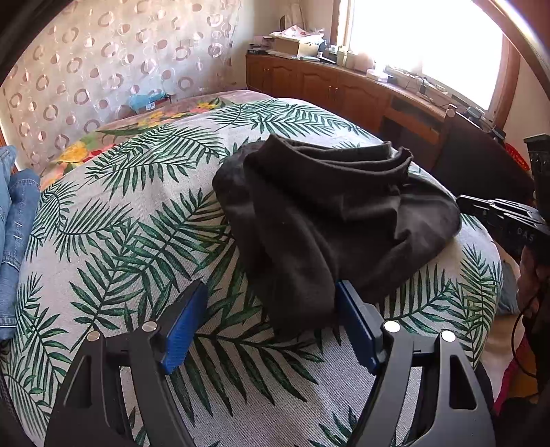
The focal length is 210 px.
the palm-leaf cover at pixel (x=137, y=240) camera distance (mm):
132
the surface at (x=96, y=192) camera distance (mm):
165
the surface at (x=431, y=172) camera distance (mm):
582
